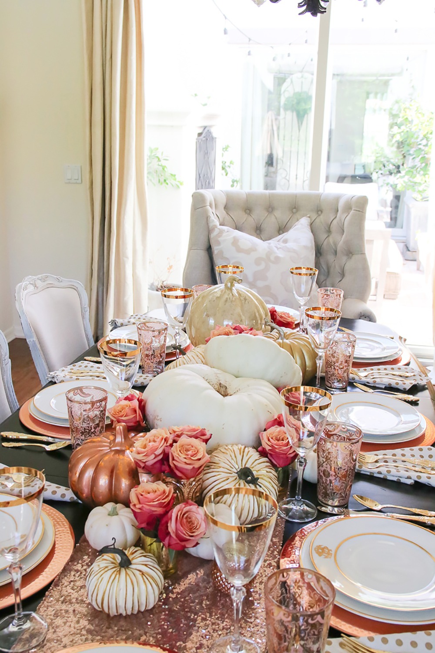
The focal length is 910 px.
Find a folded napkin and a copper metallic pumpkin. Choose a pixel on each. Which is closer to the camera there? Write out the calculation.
Folded napkin: at (90, 373), depth ≈ 226.9 cm
Copper metallic pumpkin: at (104, 469), depth ≈ 156.5 cm
Comparison: 156.5 < 226.9
Closer to the camera: copper metallic pumpkin
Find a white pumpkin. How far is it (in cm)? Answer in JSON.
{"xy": [211, 403], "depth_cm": 170.5}
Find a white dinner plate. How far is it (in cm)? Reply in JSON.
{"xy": [374, 412], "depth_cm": 207.0}
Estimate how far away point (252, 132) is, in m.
4.895
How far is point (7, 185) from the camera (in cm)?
481.3
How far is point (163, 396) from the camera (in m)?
1.739
